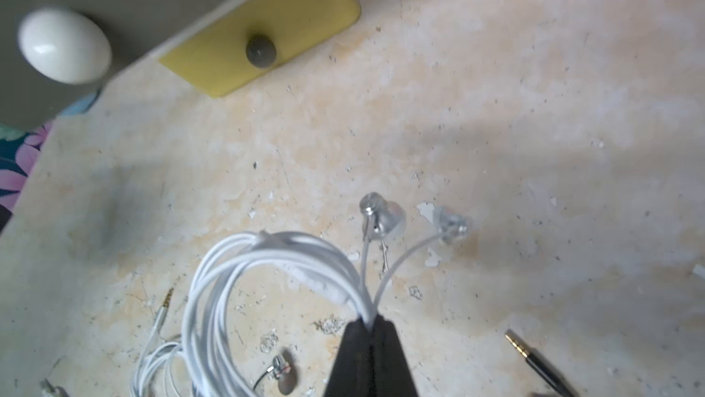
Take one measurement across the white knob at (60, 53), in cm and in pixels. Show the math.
True size ≈ 2.9 cm
Opposite edges: (49, 77), (80, 14)
Size in pixels = √((80 - 49)² + (77 - 14)²) = 70 px
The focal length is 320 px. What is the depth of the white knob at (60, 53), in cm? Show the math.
Depth = focal length · true size / size in pixels = 320 · 2.9 / 70 = 13.3 cm
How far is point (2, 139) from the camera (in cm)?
55.3
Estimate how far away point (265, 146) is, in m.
0.312
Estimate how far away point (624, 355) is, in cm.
15.9
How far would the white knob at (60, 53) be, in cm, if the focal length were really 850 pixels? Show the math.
Depth = focal length · true size / size in pixels = 850 · 2.9 / 70 = 35.2 cm
